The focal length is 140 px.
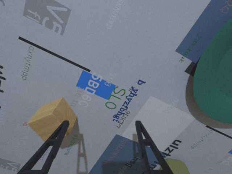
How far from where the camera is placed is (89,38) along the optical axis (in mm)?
145

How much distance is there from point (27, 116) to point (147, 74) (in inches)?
6.90

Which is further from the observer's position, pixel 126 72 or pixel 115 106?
pixel 115 106

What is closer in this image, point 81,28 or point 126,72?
point 81,28

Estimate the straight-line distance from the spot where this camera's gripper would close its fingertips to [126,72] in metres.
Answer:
0.06

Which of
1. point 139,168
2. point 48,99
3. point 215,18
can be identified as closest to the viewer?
point 215,18

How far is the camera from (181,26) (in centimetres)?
14.0

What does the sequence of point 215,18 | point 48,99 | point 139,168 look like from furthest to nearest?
1. point 139,168
2. point 48,99
3. point 215,18

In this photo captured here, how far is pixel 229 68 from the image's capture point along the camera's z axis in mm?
156

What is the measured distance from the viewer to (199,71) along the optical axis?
14.6cm

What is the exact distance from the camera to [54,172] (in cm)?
25.0

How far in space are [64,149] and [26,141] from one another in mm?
61

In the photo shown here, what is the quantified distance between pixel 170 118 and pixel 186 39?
4.16 inches

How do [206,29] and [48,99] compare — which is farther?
[48,99]

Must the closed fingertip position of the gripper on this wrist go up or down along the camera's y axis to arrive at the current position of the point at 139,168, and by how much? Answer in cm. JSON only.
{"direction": "down", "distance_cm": 10.8}

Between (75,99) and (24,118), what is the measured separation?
8.2 centimetres

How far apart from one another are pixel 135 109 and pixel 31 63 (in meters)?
0.14

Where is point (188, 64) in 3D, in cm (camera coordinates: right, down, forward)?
(8.4, -2.7, 15.8)

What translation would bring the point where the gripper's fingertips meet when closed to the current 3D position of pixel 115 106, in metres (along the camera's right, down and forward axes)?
(0.014, -0.011, 0.038)

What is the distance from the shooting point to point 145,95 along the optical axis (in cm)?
17.6

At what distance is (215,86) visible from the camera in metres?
0.16

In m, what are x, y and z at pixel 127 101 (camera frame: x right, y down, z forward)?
(0.016, 0.019, 0.180)

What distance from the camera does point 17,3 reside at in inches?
5.14

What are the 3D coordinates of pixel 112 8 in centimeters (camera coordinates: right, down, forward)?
(-0.3, -7.6, 13.2)

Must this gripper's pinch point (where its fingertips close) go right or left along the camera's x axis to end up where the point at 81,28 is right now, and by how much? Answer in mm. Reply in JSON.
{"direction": "left", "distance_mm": 21}

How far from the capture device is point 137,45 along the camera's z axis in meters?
0.15

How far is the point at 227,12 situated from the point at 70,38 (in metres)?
0.16
